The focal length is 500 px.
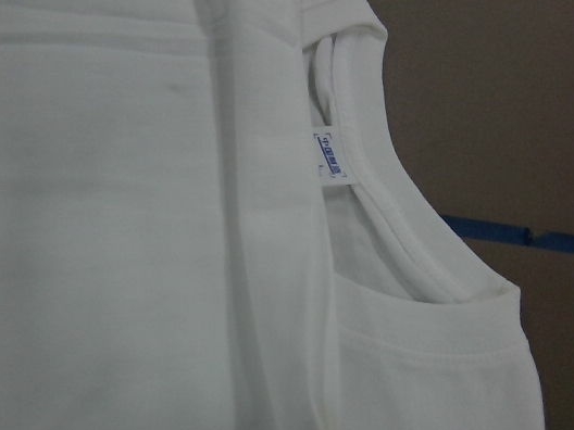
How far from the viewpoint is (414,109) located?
259mm

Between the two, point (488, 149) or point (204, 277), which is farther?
point (488, 149)

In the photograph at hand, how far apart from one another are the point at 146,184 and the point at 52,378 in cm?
7.8

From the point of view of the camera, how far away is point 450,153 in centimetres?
25.3

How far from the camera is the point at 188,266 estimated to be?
18.8 centimetres

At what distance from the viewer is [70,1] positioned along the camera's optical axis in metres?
0.23

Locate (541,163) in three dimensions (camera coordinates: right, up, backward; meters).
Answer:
(0.133, 0.027, -0.266)

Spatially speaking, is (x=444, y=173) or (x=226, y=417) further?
(x=444, y=173)

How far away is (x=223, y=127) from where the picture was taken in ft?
0.71

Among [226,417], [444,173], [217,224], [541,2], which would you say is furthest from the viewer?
[541,2]

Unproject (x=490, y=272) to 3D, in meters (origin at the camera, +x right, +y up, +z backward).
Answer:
(0.089, -0.025, -0.222)

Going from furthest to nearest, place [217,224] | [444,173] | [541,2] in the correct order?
1. [541,2]
2. [444,173]
3. [217,224]

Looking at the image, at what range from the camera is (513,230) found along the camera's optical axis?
0.796 feet

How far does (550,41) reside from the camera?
1.022 feet

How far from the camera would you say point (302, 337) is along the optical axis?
0.17m

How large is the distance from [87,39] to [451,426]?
21.8cm

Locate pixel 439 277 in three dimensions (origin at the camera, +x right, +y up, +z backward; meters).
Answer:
(0.064, -0.026, -0.213)

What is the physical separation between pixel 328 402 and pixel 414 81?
0.18 m

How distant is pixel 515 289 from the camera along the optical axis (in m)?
0.22

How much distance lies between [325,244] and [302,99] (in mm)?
78

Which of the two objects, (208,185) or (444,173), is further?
(444,173)

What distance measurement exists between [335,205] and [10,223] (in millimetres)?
126

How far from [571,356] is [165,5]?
0.800ft
